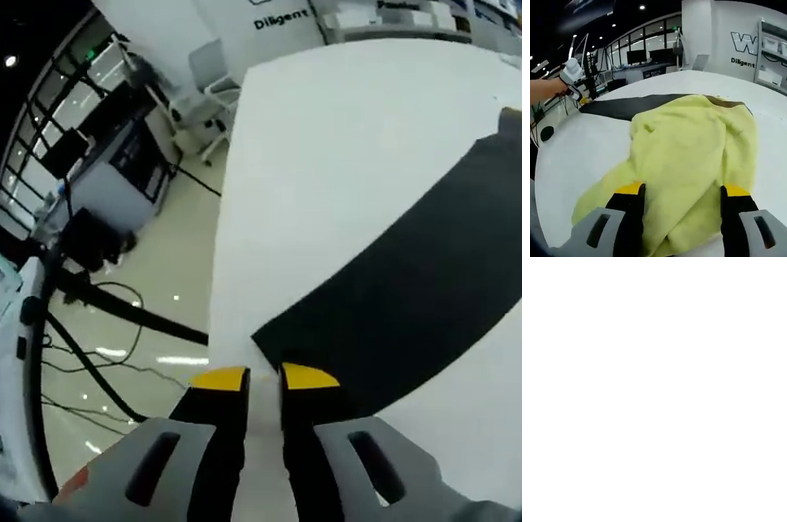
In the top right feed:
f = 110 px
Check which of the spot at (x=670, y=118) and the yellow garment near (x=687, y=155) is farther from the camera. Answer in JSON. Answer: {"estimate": "spot at (x=670, y=118)"}
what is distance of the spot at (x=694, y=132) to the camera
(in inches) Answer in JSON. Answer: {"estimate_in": 6.6}
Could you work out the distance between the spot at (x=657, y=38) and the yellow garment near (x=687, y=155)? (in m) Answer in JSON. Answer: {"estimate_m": 4.239}
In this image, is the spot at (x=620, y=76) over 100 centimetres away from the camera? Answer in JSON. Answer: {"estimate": true}
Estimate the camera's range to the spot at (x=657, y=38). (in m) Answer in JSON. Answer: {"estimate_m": 3.002}
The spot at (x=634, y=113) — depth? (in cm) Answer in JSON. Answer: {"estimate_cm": 27.9}
